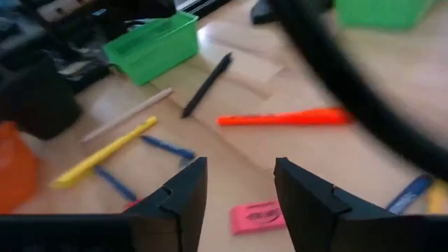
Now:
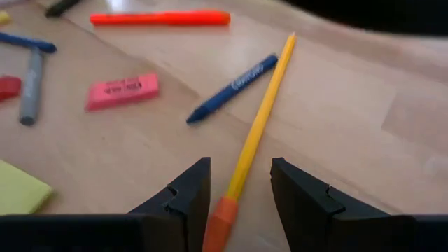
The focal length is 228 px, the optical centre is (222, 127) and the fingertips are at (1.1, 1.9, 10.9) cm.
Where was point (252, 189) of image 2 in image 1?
out of view
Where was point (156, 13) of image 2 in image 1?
[278, 115]
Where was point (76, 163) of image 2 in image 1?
out of view
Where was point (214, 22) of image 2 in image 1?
[333, 122]
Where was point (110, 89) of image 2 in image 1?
[251, 215]
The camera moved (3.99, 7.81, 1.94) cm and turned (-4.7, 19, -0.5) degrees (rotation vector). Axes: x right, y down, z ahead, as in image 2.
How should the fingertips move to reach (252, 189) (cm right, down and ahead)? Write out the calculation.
Match in image 1: out of view, so can't triangulate
Estimated depth ≈ 11.4 cm
Right of the camera = (x - centre x) * depth / focal length = (252 - 222) * 11.4 / 228 = 1.5 cm
Down from the camera = (y - centre y) * depth / focal length = (189 - 127) * 11.4 / 228 = 3.1 cm
Offset = (right, down, depth) - fingertips = (1.5, 3.1, 11.4) - (1.1, 1.9, 10.9) = (0.4, 1.2, 0.5) cm
Between the fingers? maybe
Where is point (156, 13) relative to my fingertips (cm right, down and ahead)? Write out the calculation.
Match in image 1: (278, 115)
Lens distortion: small
Without the rotation = (278, 115) rotated by (4.7, -19, 0.5) degrees = (202, 97)
Shift in y = 97 - 13 = 84 px
Pixels from centre = 97 - 127 = -30 px
Depth = (focal length * move down - pixels from centre * move ahead) / shift = (228 * 7.81 - (-30) * 1.94) / 84 = (1780.68 - (-58.2)) / 84 = 1838.88 / 84 = 21.9 cm
Right of the camera = (x - centre x) * depth / focal length = (156 - 222) * 21.9 / 228 = -6.3 cm
Down from the camera = (y - centre y) * depth / focal length = (13 - 127) * 21.9 / 228 = -10.9 cm
Offset = (right, down, depth) - fingertips = (-6.3, -10.9, 21.9) - (1.1, 1.9, 10.9) = (-7.4, -12.8, 11.0) cm
Between the fingers? no
